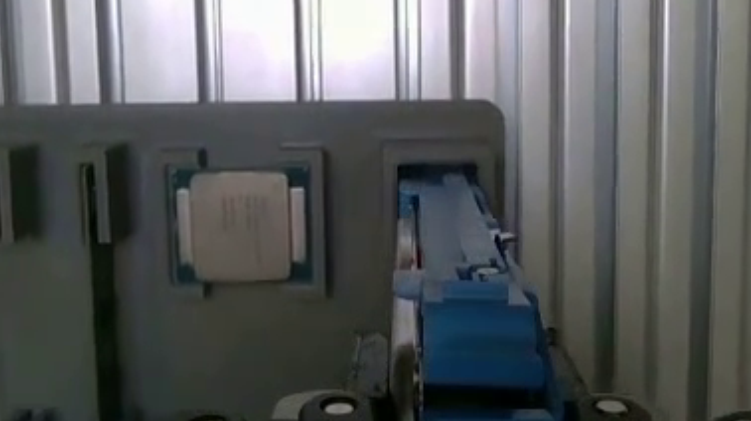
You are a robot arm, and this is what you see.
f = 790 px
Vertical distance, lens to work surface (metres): 0.314
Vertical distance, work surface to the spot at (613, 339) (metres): 0.000
